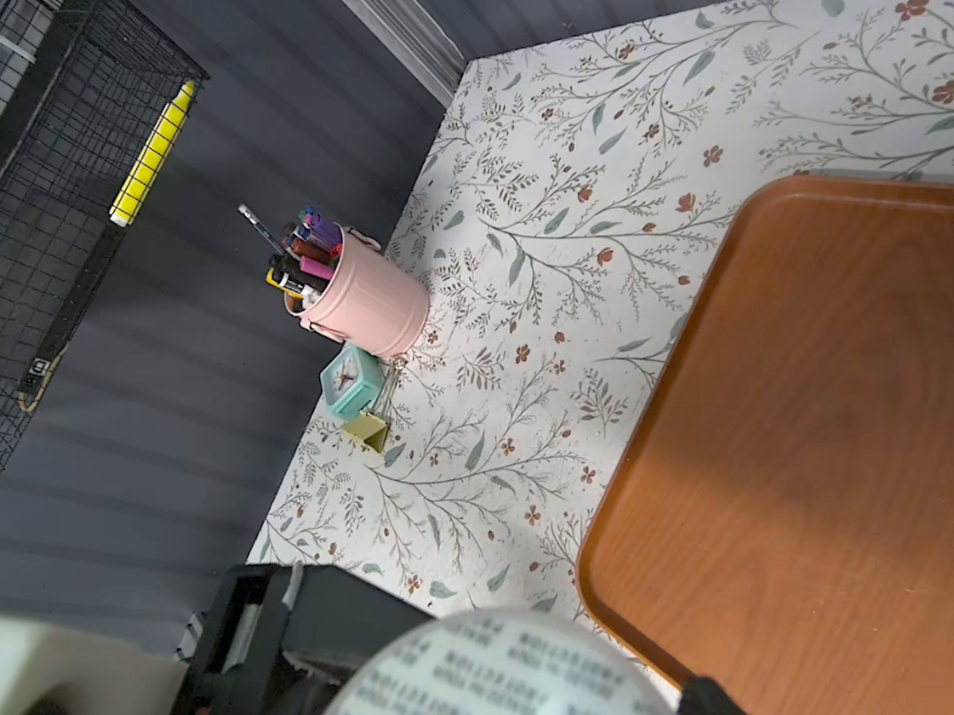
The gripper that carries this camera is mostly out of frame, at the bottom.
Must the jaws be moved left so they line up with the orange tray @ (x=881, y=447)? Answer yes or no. No
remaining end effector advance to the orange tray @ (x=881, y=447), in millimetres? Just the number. 200
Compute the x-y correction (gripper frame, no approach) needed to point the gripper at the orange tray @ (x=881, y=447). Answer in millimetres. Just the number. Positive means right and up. [196, -76]
